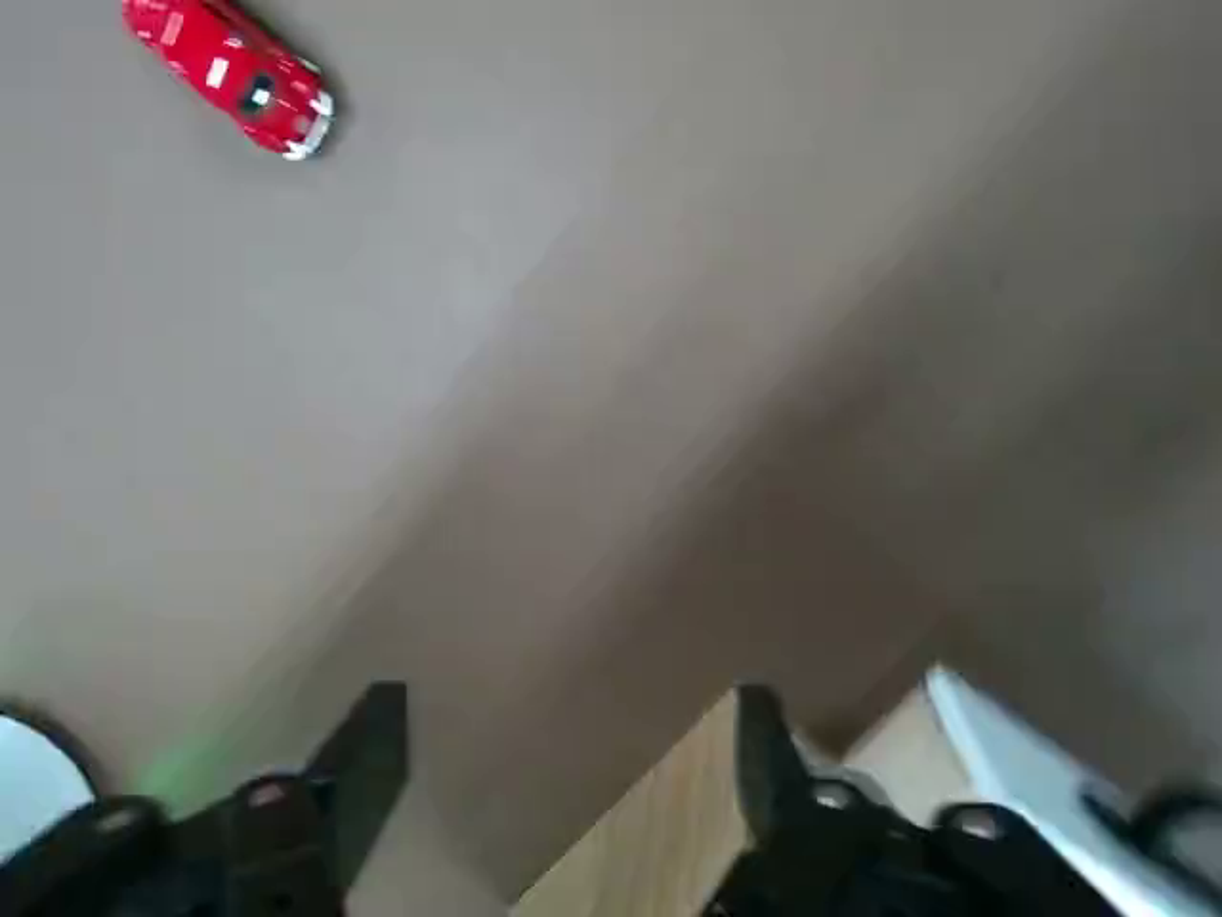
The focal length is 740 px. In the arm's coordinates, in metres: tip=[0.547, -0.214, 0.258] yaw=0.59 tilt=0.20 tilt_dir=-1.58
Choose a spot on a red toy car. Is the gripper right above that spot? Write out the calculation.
Red toy car: pixel (210, 42)
Spot straight below the gripper: (660, 426)
Offset right in the picture ≈ -0.208 m
Offset up in the picture ≈ 0.187 m
Picture right, in the arm's axes = (cos(yaw), sin(yaw)) = (cos(0.59), sin(0.59)) = (0.831, 0.556)
Picture up, in the arm's axes = (-sin(yaw), cos(yaw)) = (-0.556, 0.831)
Move = offset right · picture right + offset up · picture up = -0.208 · (0.831, 0.556) + 0.187 · (-0.556, 0.831) = (-0.277, 0.040) m
Target = tip + move = (0.547, -0.214) + (-0.277, 0.040) = (0.270, -0.174) m
Length of the move = √((-0.277)² + 0.040²) = 0.280 m
Lined up (within 0.02 m)? 0.280 ≥ 0.02, so no
